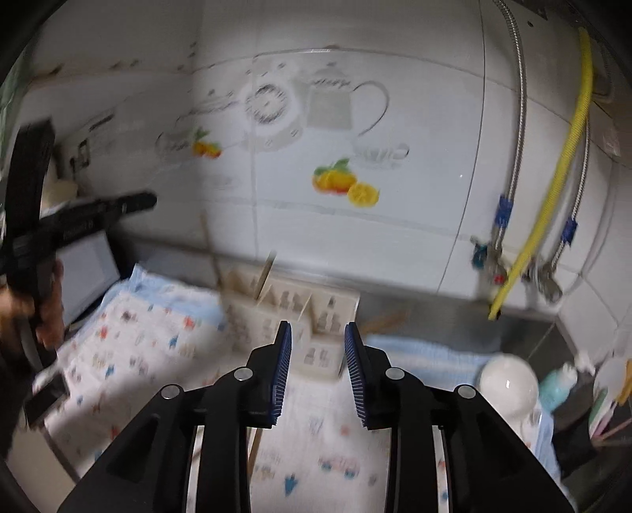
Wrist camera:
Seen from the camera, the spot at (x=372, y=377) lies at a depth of 0.076 m.
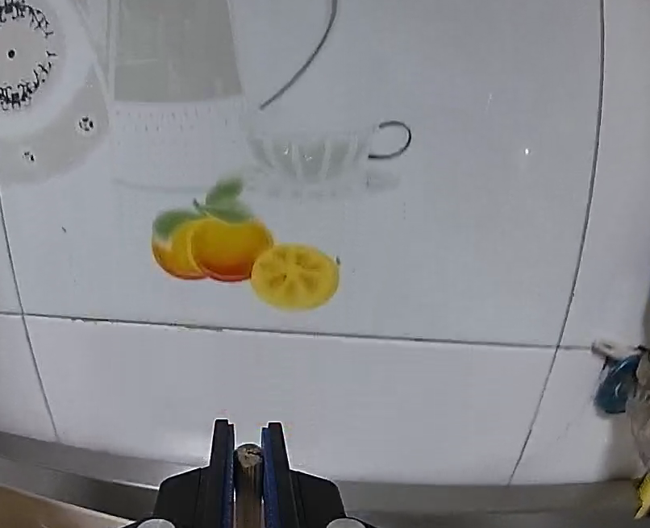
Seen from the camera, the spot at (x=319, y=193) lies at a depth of 0.240 m.
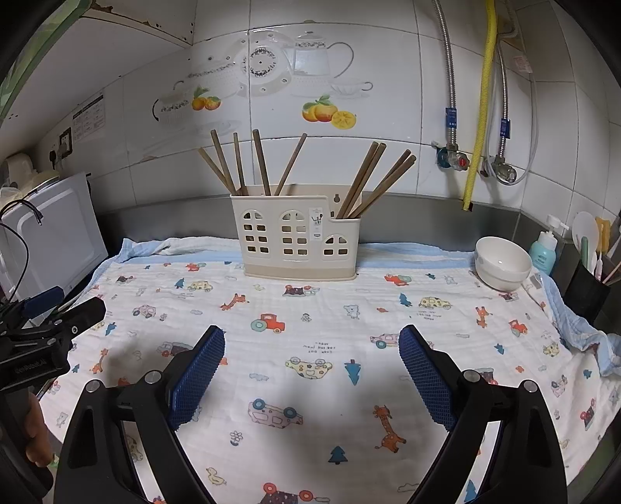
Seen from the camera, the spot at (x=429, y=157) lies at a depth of 0.403 m.
